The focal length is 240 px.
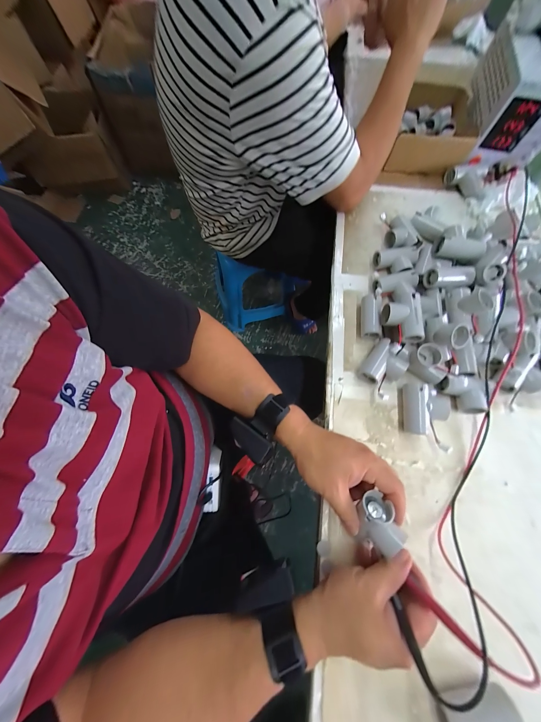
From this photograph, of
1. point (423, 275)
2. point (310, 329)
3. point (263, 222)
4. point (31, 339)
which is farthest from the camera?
point (310, 329)

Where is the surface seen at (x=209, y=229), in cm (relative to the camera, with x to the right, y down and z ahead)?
(-18.5, -39.7, 71.2)

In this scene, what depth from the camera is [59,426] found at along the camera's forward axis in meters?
0.168

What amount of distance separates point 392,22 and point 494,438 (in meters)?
0.727

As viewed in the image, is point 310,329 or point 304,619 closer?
point 304,619

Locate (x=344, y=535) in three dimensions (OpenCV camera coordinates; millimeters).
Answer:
(101, 237, 320)

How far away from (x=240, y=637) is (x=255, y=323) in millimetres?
1119

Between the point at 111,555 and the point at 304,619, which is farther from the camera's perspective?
the point at 304,619

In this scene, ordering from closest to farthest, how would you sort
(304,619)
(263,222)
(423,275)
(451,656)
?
(304,619) → (451,656) → (423,275) → (263,222)

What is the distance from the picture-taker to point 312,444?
289mm

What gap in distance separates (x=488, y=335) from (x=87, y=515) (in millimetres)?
559

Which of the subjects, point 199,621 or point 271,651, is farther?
point 199,621

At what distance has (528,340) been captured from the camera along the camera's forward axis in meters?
0.370

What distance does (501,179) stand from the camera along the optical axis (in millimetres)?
515

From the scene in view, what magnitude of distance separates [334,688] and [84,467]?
1.247 feet

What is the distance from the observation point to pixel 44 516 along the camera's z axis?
0.165 meters

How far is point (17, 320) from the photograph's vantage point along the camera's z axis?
0.153 meters

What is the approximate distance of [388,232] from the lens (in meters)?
0.480

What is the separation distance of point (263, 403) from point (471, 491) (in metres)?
0.328

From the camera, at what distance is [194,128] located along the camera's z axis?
427 mm

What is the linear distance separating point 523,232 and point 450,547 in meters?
0.579

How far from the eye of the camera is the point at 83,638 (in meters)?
0.201

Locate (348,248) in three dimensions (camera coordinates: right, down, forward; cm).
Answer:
(16.5, -23.9, 49.8)
